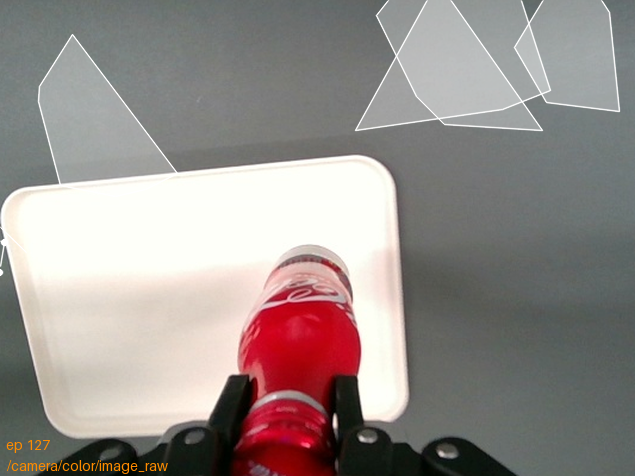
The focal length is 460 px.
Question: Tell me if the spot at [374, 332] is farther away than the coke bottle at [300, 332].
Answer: Yes

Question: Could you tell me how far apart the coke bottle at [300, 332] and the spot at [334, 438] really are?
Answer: 48 millimetres

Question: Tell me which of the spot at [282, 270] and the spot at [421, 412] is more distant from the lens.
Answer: The spot at [421, 412]

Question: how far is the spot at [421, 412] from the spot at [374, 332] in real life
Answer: 100 millimetres

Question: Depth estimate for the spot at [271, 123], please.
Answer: 427 millimetres

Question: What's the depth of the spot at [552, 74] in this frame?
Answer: 404 millimetres

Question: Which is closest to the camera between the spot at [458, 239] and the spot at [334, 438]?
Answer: The spot at [334, 438]

